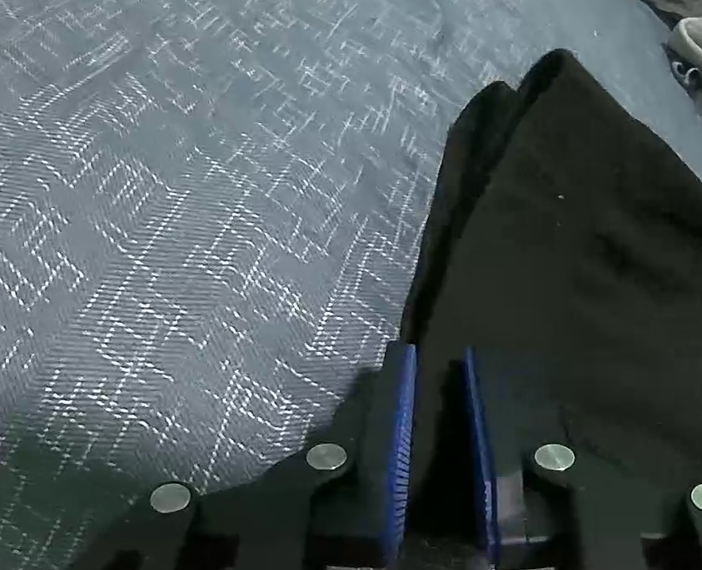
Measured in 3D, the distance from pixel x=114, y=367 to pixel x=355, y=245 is 8 cm.
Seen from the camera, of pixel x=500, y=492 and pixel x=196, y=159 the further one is pixel x=196, y=159.
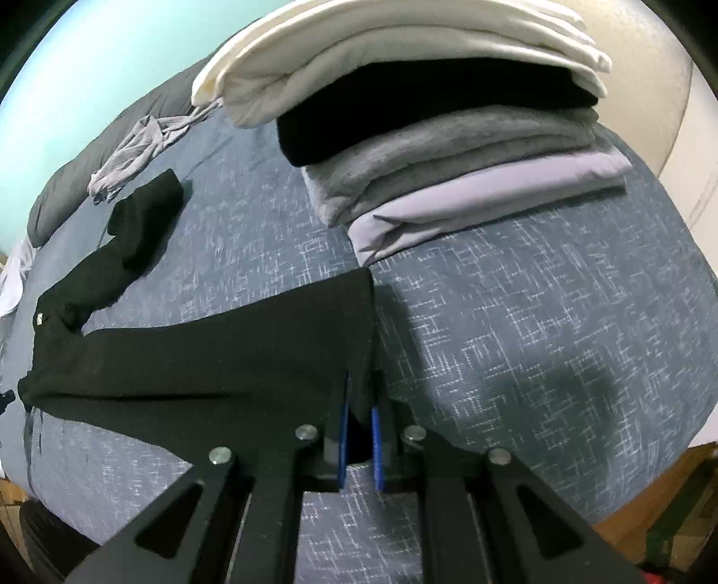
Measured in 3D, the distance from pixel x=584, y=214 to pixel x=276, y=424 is 26 cm.
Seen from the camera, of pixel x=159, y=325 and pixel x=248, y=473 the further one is pixel x=159, y=325.
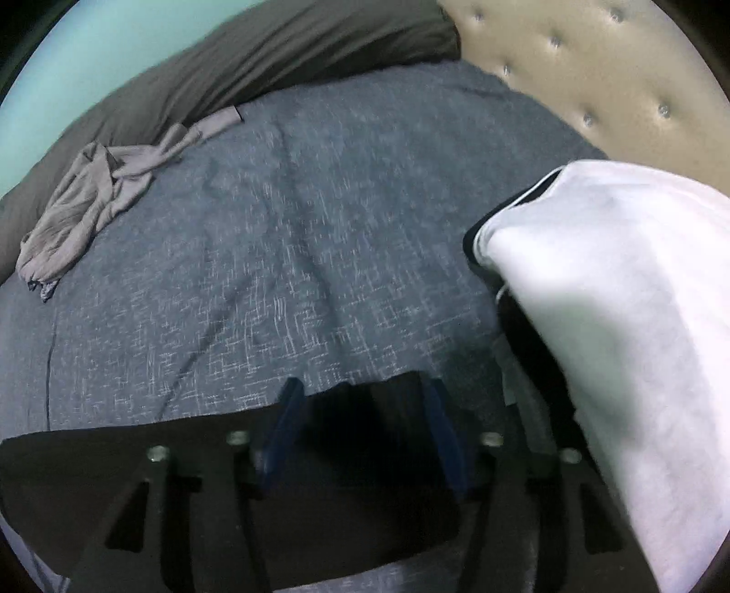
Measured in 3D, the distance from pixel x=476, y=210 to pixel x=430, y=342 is 13 cm.
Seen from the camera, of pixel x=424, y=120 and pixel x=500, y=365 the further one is pixel x=424, y=120.
